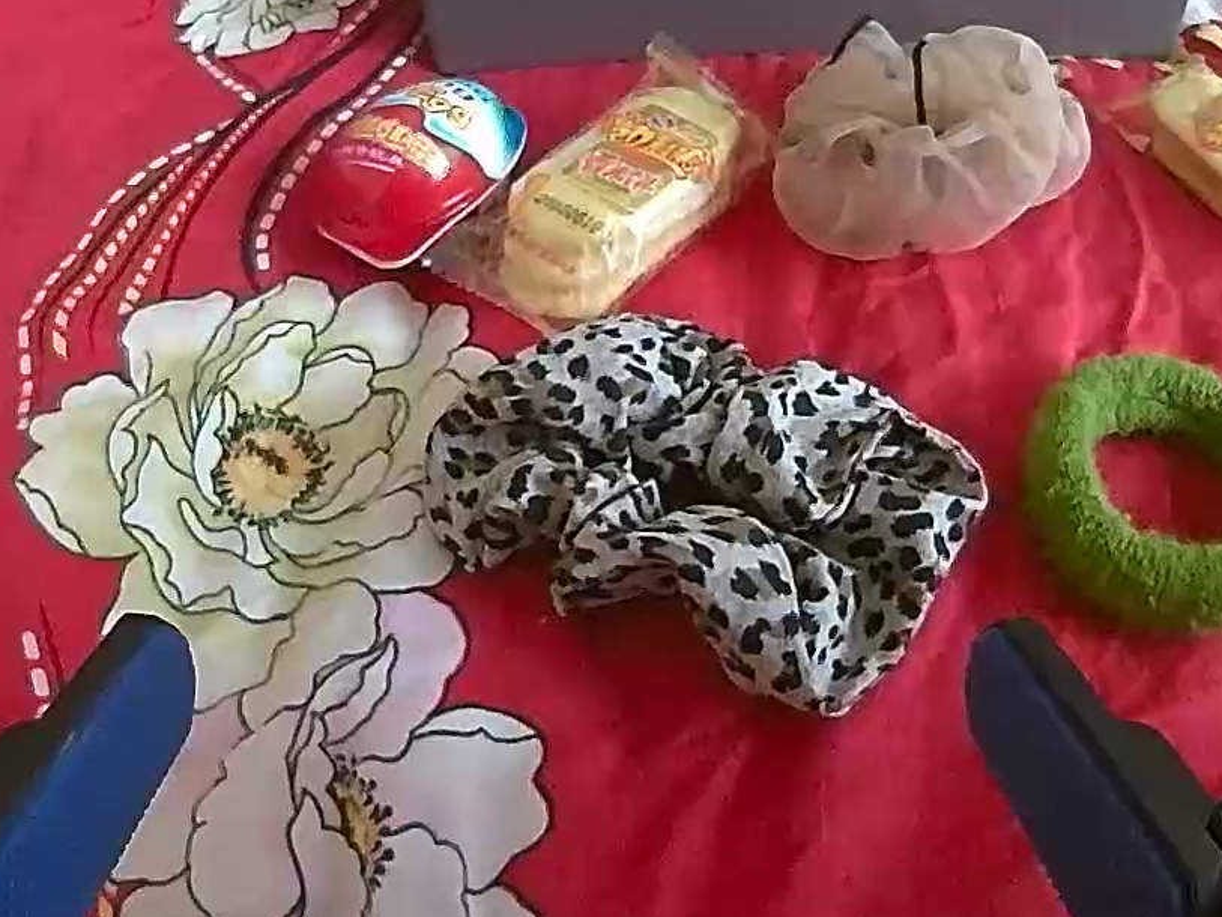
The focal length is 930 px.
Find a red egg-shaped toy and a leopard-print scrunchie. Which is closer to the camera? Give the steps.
Red egg-shaped toy: at (418, 175), depth ≈ 23.4 cm
Leopard-print scrunchie: at (704, 498), depth ≈ 18.4 cm
Comparison: 18.4 < 23.4
Closer: leopard-print scrunchie
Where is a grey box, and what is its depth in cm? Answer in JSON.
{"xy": [806, 9], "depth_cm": 30.1}
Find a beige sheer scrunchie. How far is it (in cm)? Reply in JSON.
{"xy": [934, 145], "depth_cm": 22.4}
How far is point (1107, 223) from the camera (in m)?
0.246
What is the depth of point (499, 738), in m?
0.165
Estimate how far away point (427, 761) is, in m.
0.159
